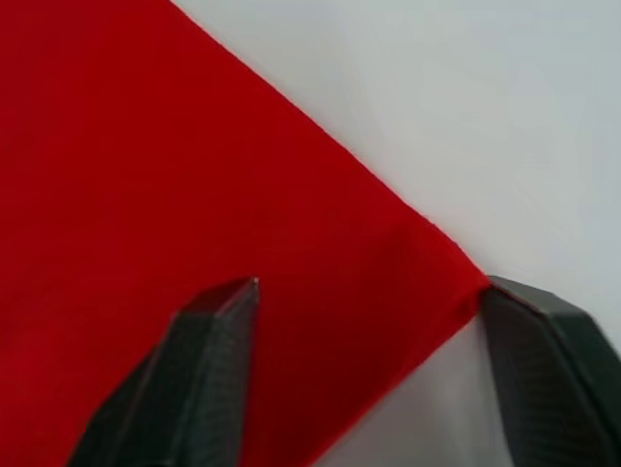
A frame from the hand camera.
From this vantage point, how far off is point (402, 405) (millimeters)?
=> Roughly 93 mm.
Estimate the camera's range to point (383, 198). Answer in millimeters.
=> Roughly 112 mm.
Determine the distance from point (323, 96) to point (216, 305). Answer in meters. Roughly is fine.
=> Roughly 0.06 m.
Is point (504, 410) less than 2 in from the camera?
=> No.
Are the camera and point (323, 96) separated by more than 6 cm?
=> Yes.
